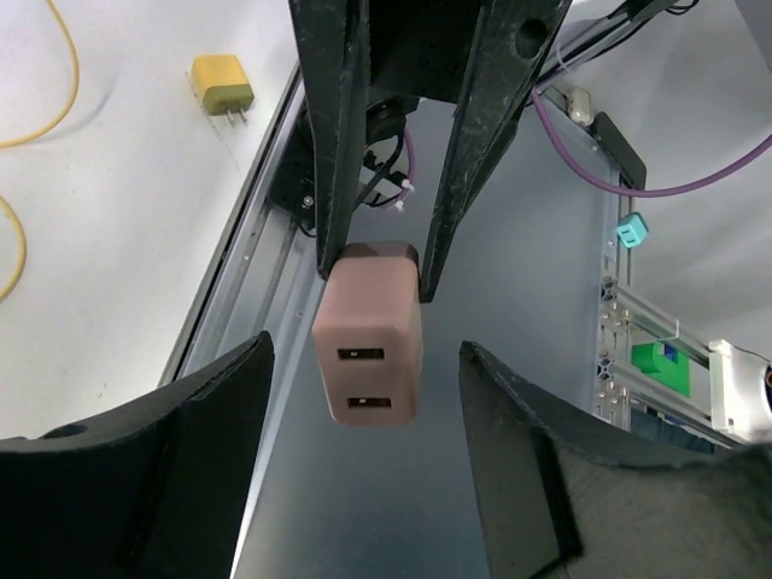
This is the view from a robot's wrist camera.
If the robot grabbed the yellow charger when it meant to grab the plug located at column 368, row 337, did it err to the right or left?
left
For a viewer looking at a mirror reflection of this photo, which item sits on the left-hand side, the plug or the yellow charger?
the plug
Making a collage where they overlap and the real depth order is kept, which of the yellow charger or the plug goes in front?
the plug
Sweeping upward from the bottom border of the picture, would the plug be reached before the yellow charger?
yes
